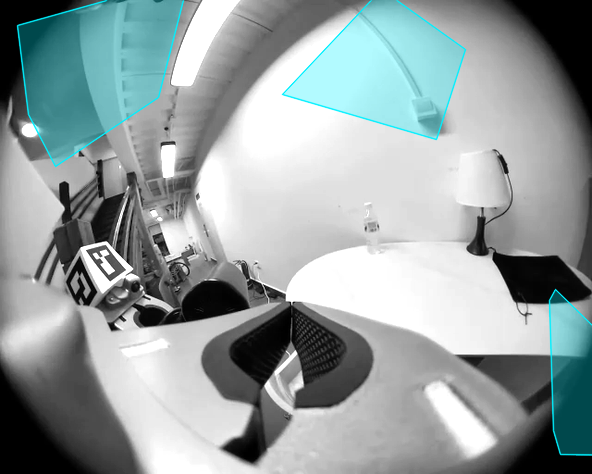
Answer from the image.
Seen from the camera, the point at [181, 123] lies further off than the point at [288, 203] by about 0.28m.
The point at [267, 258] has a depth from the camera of 1.52m.
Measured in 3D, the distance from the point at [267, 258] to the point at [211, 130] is 1.93m.
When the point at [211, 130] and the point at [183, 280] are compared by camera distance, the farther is the point at [183, 280].
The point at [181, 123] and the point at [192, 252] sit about 4.66m from each other.
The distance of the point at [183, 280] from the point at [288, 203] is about 3.63m.
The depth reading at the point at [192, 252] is 4.70m.
